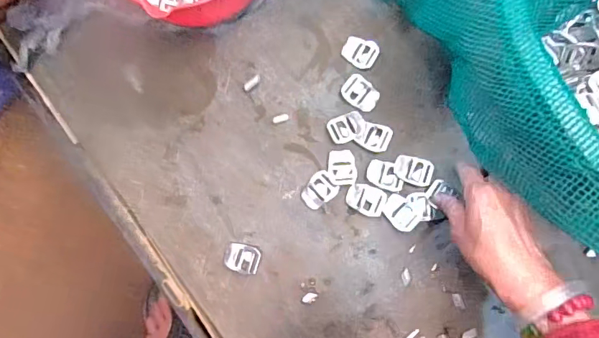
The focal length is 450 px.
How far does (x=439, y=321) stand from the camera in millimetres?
451

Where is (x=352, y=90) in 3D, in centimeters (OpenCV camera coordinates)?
(5.7, -8.4, 48.3)

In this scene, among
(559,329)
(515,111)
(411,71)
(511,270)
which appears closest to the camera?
(559,329)

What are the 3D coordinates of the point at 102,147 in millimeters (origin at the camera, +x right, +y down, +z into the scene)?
(-227, -25, 518)

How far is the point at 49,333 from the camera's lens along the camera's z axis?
660mm

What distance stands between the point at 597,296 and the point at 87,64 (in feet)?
1.978

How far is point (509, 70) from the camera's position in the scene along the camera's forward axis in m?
0.444

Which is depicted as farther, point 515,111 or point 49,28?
point 49,28

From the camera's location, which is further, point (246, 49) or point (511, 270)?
point (246, 49)

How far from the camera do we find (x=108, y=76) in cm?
52.8

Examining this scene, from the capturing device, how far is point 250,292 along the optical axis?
470 millimetres

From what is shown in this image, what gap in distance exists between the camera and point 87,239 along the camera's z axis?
68.2 centimetres

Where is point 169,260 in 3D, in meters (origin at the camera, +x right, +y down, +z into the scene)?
(-0.142, 0.100, 0.490)

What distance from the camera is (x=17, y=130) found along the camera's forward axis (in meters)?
0.683

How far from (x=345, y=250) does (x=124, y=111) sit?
296 mm

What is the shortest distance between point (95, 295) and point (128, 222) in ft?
0.765

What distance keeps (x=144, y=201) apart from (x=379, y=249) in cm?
26.2

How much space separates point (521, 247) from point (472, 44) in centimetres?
21.8

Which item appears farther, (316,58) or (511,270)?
(316,58)

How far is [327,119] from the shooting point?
1.593 feet

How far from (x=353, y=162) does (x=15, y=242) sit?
544mm

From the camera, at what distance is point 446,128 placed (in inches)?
18.75

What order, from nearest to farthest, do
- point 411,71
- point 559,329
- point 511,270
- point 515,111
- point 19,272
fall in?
point 559,329
point 511,270
point 515,111
point 411,71
point 19,272
